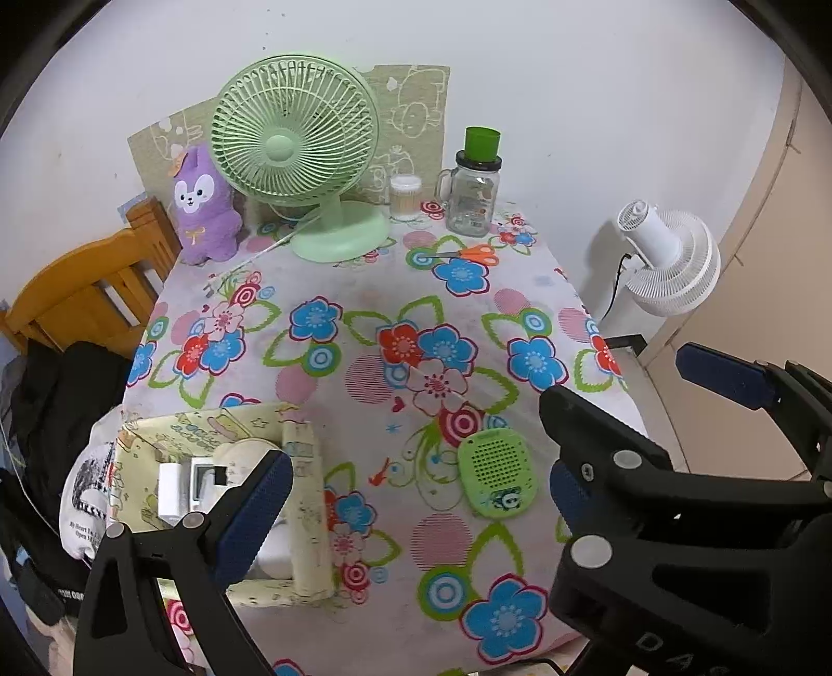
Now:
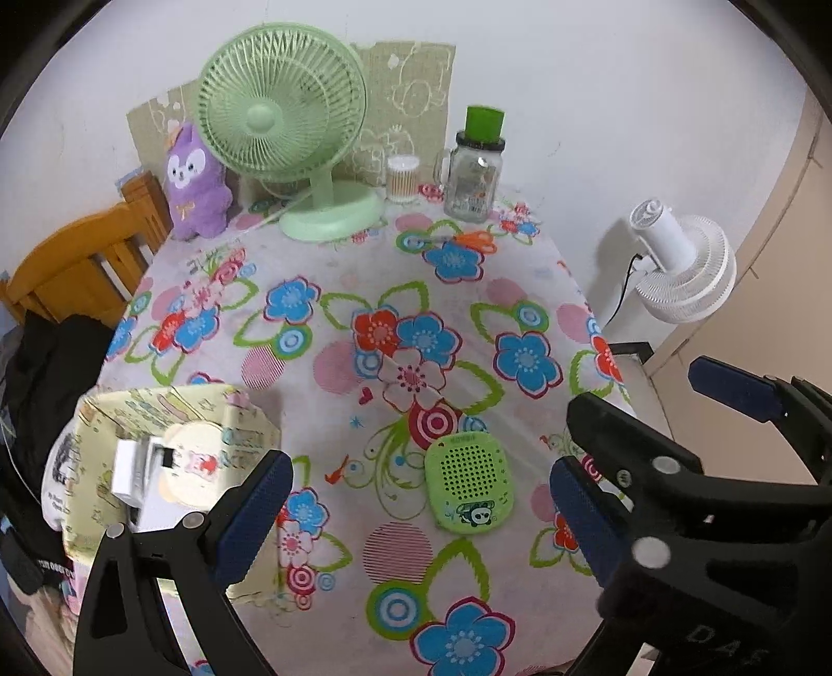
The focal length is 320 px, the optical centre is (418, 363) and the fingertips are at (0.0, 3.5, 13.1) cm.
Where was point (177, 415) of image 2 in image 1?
[225, 435]
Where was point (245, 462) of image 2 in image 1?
[305, 471]
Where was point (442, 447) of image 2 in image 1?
[471, 444]
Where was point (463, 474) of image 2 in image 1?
[492, 465]
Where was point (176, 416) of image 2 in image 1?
[224, 436]
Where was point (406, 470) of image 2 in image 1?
[441, 467]
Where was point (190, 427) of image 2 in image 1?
[241, 445]
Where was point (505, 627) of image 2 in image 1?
[541, 598]
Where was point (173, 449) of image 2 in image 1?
[225, 467]
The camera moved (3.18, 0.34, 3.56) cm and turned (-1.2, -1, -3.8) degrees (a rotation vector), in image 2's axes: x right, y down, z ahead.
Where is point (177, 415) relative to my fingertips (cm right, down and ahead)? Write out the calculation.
In image 1: (225, 435)
Lens distortion: too large to triangulate
Depth by eye ≈ 20.9 cm
Right of the camera ≈ -20.2 cm
Down from the camera ≈ 4.4 cm
From the fingertips = (right, down, depth) - fingertips = (-20.2, 4.4, 20.9) - (0.0, 3.5, 13.1) = (-20.2, 0.9, 7.8) cm
Would closing now pinch that exact spot? no
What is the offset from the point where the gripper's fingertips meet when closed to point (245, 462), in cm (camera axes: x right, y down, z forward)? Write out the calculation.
In image 1: (305, 471)
Lens distortion: too large to triangulate
Depth by eye ≈ 19.0 cm
Right of the camera ≈ -12.0 cm
Down from the camera ≈ 6.9 cm
From the fingertips = (right, down, depth) - fingertips = (-12.0, 6.9, 19.0) - (0.0, 3.5, 13.1) = (-12.0, 3.4, 5.9) cm
Would closing now pinch that exact spot? no
